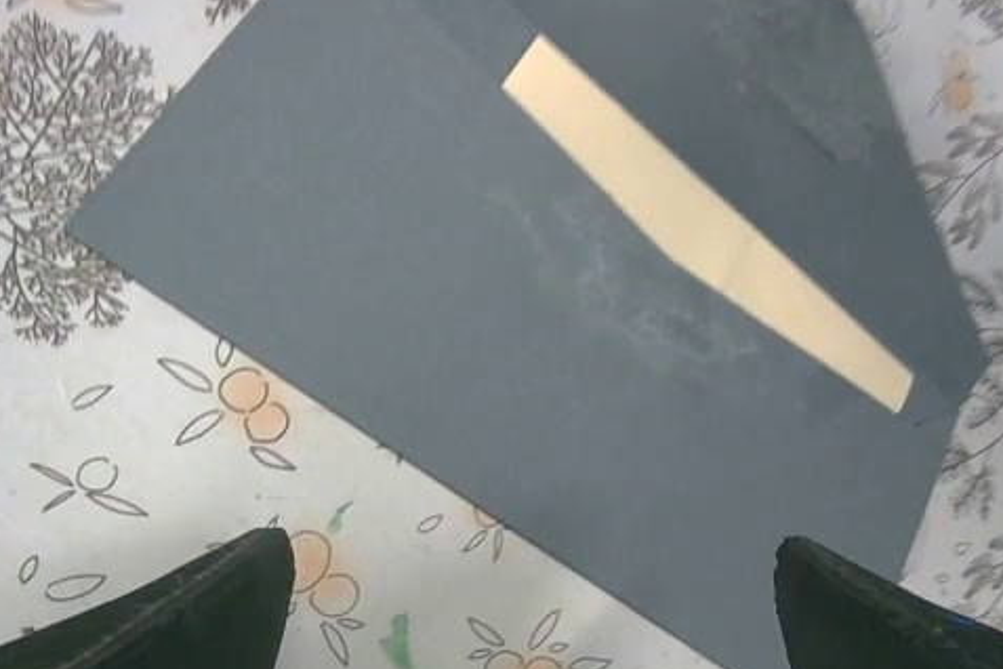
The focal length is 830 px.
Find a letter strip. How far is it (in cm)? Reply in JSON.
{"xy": [705, 257], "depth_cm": 21.9}
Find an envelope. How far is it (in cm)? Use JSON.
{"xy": [408, 257], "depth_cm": 18.4}
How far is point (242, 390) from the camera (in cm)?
16.7
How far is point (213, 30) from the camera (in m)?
0.172
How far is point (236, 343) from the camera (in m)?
0.167
